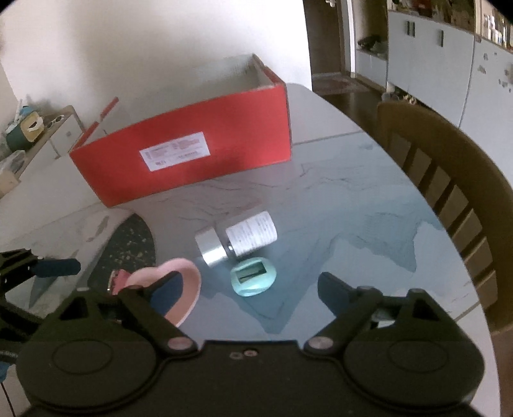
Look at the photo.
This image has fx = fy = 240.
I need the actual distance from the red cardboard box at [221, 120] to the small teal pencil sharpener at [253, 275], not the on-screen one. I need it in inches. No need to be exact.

6 in

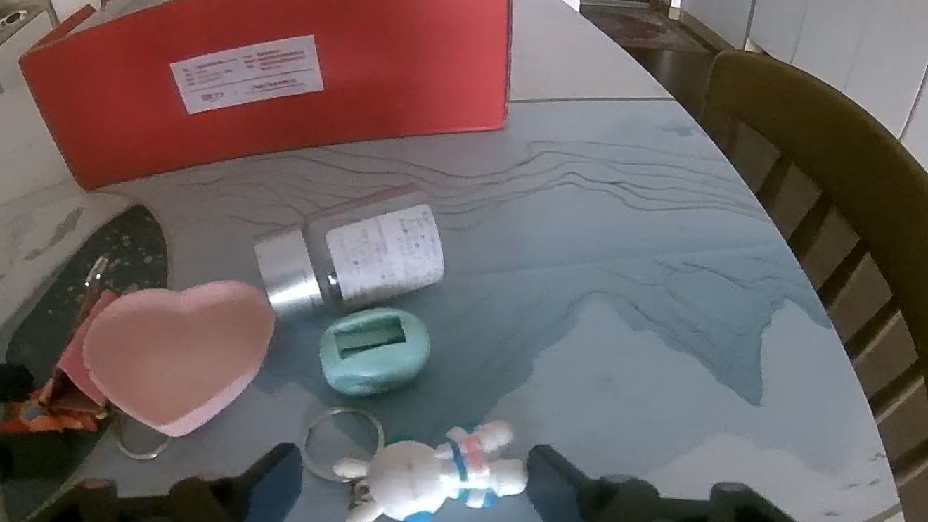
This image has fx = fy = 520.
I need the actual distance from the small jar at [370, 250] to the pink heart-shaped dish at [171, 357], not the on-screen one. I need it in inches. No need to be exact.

3 in

